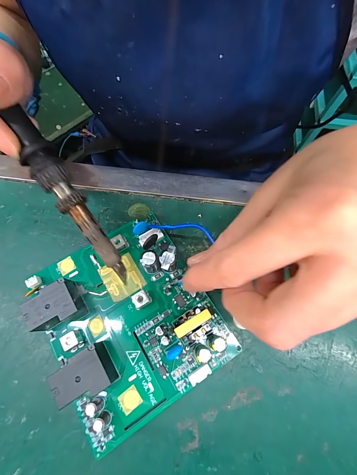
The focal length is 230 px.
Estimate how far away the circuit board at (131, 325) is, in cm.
15.8
